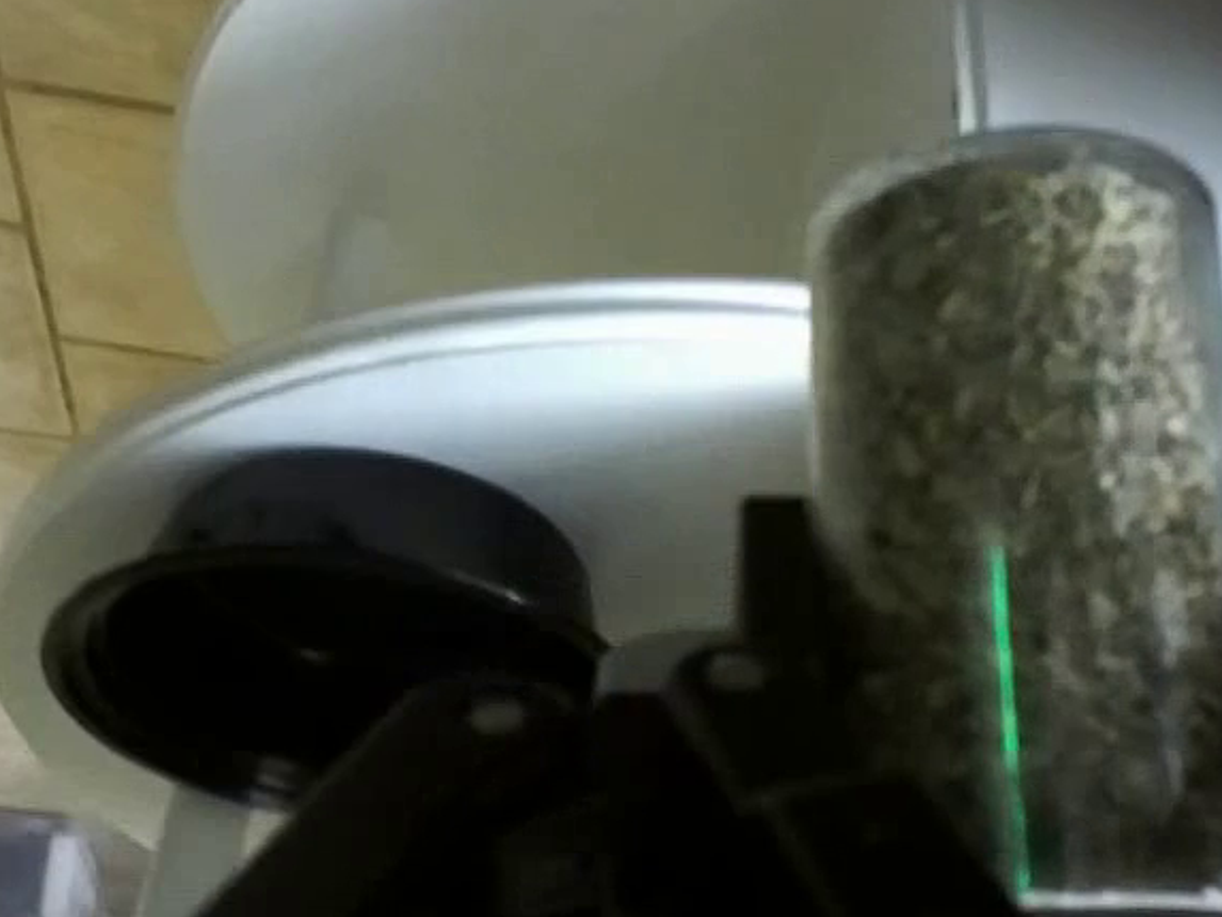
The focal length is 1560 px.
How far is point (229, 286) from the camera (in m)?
0.801
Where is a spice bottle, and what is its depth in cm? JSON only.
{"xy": [1033, 363], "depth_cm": 14.9}
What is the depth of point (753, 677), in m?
0.125
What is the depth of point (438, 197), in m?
0.746
